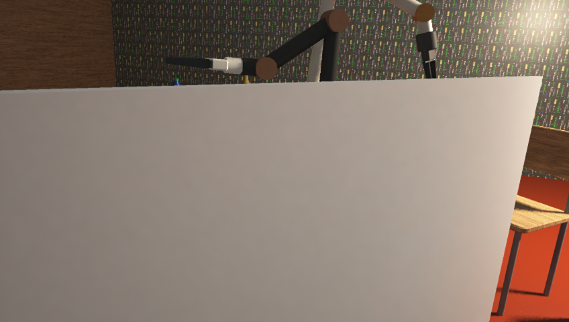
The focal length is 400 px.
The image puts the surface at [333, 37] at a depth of 1.19 m.
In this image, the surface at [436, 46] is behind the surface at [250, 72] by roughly 0.31 m.
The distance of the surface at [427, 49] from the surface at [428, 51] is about 0.01 m.
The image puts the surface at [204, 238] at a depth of 0.44 m.
